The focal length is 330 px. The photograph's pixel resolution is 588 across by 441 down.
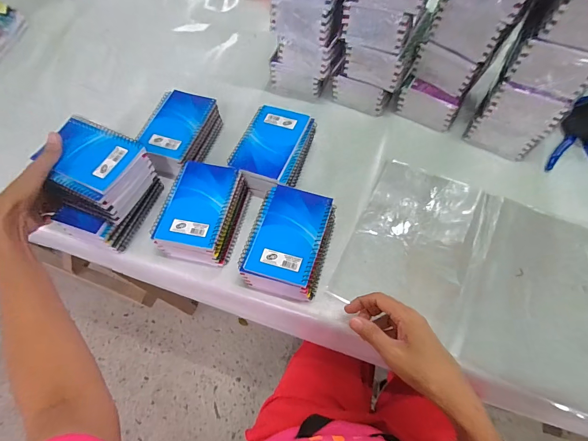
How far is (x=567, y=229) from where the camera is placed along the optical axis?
0.46 m

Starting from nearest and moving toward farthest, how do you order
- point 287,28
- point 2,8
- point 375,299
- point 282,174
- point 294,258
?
point 375,299 → point 294,258 → point 282,174 → point 287,28 → point 2,8

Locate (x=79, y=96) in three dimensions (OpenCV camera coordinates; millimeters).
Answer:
(-409, -233, 636)

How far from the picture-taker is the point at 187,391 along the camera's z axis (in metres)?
1.06

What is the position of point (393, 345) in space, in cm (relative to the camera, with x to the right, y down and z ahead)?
(10.0, 12.8, 32.6)

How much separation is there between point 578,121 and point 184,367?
47.74 inches

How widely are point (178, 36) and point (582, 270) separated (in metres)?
0.83

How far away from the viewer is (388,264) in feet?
1.51

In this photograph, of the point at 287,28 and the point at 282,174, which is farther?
the point at 287,28

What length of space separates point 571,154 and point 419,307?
0.35m

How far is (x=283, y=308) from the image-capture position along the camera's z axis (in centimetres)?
44.7

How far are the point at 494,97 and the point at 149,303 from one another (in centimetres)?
106.4

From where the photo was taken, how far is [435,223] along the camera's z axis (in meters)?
0.47

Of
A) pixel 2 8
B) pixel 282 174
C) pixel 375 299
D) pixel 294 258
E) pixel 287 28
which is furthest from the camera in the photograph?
pixel 2 8

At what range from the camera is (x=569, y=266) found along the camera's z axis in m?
0.43

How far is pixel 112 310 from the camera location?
46.61 inches

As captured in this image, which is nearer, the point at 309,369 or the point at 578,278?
the point at 578,278

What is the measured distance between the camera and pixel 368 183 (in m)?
0.52

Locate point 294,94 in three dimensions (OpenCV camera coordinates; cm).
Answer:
(0.1, -23.0, 62.4)

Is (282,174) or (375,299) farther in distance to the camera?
(282,174)

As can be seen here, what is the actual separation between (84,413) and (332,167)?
449 mm

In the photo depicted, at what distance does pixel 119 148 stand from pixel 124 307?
3.137 ft

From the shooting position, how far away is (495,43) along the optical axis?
452mm
